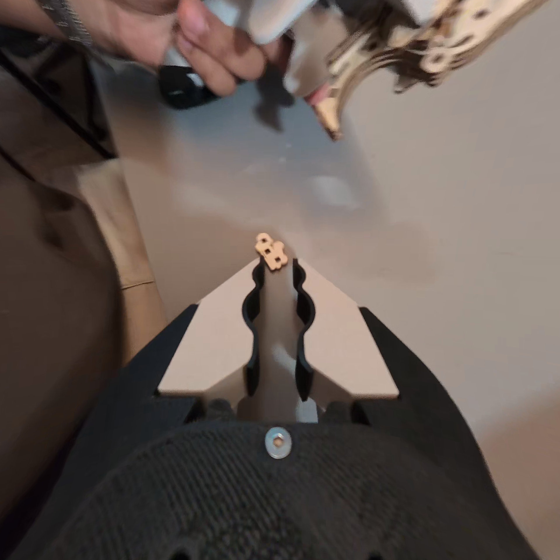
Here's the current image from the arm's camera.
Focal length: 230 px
[request] What's the camera's distance to the point at (52,131)? Give it in cm.
[reply] 107.7 cm
[request] What's the camera's distance to the point at (501,103)? Give it in cm.
[reply] 17.3 cm
[request] What's the camera's distance to the grey counter seen at (424,212)? Give it in cm.
[reply] 16.0 cm
[request] What's the camera's distance to the point at (170,506)? Give it in cm.
[reply] 4.1 cm
[request] What's the camera's distance to the point at (490,440)? Give it in cm.
[reply] 13.1 cm
[request] What's the camera's distance to the point at (42,57)? Give it in cm.
[reply] 115.1 cm
